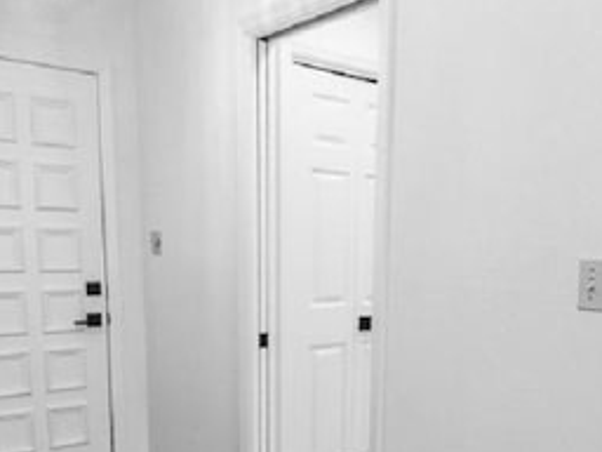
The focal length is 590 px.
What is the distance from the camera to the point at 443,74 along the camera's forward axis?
1596 mm

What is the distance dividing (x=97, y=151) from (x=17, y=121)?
1.18 feet

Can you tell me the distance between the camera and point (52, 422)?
10.3 ft

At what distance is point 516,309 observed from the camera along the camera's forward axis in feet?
4.65

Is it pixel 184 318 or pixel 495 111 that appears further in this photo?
pixel 184 318

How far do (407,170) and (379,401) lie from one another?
2.38ft

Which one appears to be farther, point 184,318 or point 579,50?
point 184,318

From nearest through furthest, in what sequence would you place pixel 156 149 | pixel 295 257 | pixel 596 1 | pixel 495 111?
pixel 596 1 < pixel 495 111 < pixel 295 257 < pixel 156 149

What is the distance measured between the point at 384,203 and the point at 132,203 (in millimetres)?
1880

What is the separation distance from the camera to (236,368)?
2.56 m

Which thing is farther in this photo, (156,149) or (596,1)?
(156,149)

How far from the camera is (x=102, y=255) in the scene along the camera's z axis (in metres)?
3.23

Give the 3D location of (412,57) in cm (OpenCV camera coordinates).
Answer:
(33, -48, 169)

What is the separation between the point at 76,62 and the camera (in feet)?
10.4

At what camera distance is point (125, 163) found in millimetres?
3263

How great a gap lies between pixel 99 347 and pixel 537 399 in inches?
97.5

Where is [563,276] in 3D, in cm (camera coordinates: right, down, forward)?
(62, 12, 131)

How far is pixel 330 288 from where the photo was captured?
2692 mm

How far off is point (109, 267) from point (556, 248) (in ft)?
8.16

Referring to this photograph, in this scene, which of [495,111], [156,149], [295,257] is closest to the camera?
[495,111]

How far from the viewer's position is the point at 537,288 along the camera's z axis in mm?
1367

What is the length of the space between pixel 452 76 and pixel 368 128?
3.84 feet

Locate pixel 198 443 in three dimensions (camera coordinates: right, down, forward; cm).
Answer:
(-47, 105, 288)
